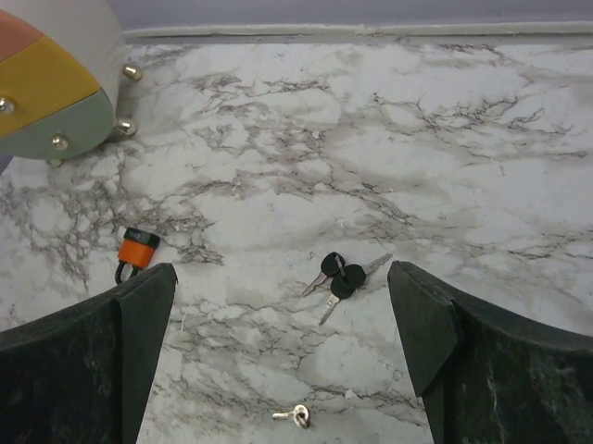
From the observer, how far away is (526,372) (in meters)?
0.062

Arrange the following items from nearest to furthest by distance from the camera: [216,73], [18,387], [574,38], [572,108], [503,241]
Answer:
[18,387] < [503,241] < [572,108] < [574,38] < [216,73]

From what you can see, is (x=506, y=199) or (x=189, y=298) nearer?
(x=506, y=199)

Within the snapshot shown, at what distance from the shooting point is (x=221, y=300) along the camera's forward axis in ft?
1.276

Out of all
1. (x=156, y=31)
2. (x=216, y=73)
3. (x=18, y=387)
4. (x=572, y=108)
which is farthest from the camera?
(x=156, y=31)

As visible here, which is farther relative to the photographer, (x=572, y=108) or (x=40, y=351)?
(x=572, y=108)

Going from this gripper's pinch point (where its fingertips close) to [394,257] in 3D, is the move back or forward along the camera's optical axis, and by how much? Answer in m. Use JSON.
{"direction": "forward", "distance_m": 0.192}

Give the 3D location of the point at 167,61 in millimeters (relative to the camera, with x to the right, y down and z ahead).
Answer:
(-224, -278, 619)

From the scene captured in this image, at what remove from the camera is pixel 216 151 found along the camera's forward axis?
0.485 meters

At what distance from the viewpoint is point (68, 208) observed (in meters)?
0.551

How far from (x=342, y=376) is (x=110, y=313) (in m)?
0.260

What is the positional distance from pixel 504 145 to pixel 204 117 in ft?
1.257

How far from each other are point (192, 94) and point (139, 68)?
15.5 centimetres

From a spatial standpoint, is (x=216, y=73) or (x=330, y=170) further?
(x=216, y=73)

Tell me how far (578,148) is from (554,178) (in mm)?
36

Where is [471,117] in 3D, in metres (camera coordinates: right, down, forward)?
(0.177, -0.109, 0.371)

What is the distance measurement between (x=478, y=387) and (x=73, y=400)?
0.089 meters

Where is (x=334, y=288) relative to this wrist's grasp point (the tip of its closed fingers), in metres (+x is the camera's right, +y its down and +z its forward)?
(0.040, 0.042, 0.195)

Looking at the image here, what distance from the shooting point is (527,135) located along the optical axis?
1.122 feet

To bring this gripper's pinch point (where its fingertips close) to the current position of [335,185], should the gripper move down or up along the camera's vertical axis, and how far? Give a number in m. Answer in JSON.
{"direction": "up", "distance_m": 0.060}

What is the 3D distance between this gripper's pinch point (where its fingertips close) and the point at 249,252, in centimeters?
25.6

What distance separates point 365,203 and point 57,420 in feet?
1.079

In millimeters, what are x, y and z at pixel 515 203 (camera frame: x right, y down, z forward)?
(193, -18, 322)

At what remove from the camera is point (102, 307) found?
0.095 m

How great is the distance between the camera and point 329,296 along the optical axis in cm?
34.9

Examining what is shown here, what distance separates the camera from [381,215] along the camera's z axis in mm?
363

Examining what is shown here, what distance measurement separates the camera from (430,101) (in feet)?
1.301
